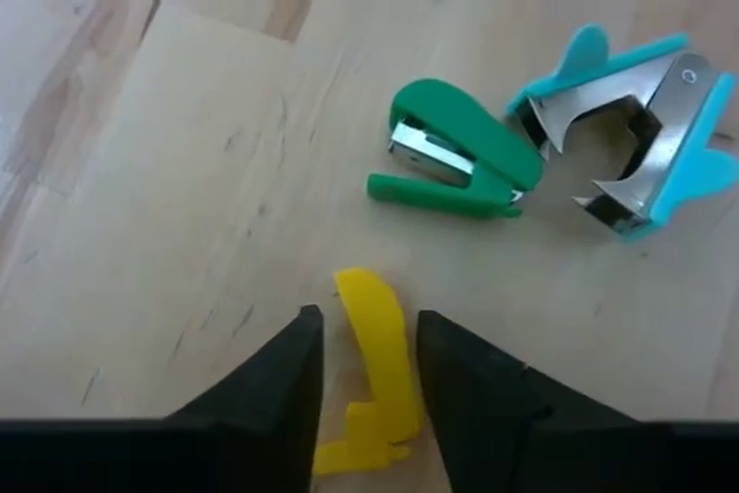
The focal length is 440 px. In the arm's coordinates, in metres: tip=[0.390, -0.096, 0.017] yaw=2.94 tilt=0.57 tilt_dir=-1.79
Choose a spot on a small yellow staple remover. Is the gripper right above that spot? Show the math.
Small yellow staple remover: pixel (371, 359)
Where the gripper would land: (371, 328)
Error right in the image ≈ -0.001 m
Error up in the image ≈ -0.007 m
Image right, in the arm's axes = (cos(yaw), sin(yaw)) = (cos(2.94), sin(2.94)) = (-0.980, 0.200)
Image up, in the arm's axes = (-sin(yaw), cos(yaw)) = (-0.200, -0.980)
Move = error right × image right + error up × image up = -0.001 × (-0.980, 0.200) + (-0.007) × (-0.200, -0.980) = (0.002, 0.007) m
Goal = tip + move = (0.390, -0.096) + (0.002, 0.007) = (0.392, -0.089) m
Distance to move = √(0.002² + 0.007²) = 0.007 m
Lined up (within 0.02 m)? 0.007 < 0.02, so yes
